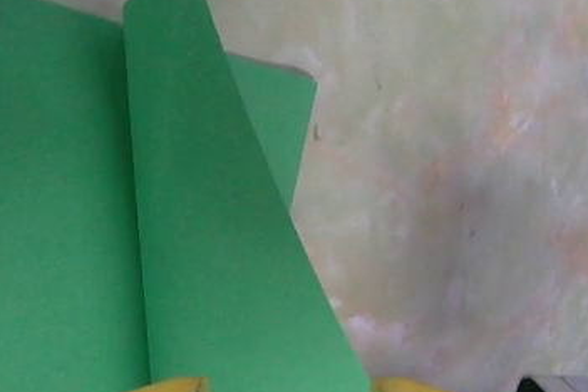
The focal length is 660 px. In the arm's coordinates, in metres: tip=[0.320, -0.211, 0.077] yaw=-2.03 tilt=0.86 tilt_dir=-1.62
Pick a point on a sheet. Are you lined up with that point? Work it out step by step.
Sheet: at (14, 263)
Where the gripper would land, going straight down: (72, 260)
Error right in the image ≈ -0.013 m
Error up in the image ≈ 0.003 m
Image right, in the arm's axes = (cos(yaw), sin(yaw)) = (cos(-2.03), sin(-2.03)) = (-0.443, -0.896)
Image up, in the arm's axes = (-sin(yaw), cos(yaw)) = (0.896, -0.443)
Move = error right × image right + error up × image up = -0.013 × (-0.443, -0.896) + 0.003 × (0.896, -0.443) = (0.008, 0.010) m
Target = tip + move = (0.320, -0.211) + (0.008, 0.010) = (0.328, -0.201) m
Distance to move = √(0.008² + 0.010²) = 0.013 m
Lined up (within 0.02 m)? 0.013 < 0.02, so yes
